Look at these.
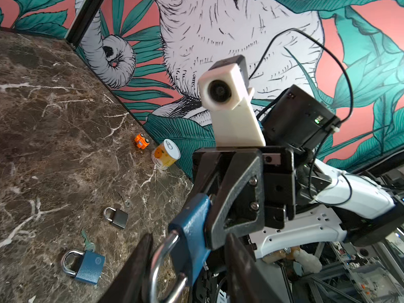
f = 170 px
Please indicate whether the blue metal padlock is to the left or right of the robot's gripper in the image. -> left
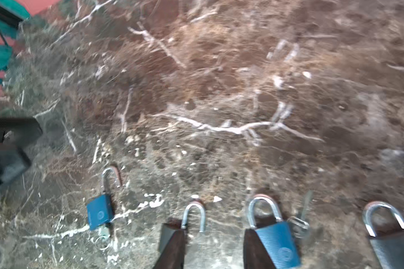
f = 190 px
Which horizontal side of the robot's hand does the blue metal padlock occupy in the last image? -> right
